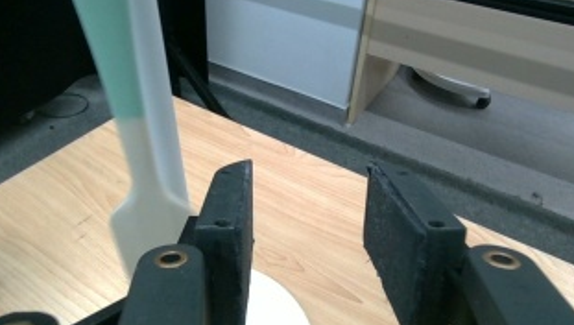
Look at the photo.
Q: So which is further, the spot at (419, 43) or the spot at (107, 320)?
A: Depth comparison of the spot at (419, 43) and the spot at (107, 320): the farther is the spot at (419, 43).
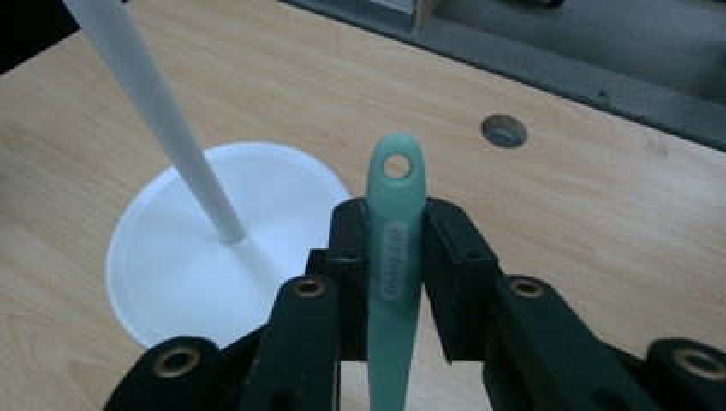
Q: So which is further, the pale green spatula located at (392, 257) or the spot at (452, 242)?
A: Depth comparison of the pale green spatula located at (392, 257) and the spot at (452, 242): the farther is the pale green spatula located at (392, 257).
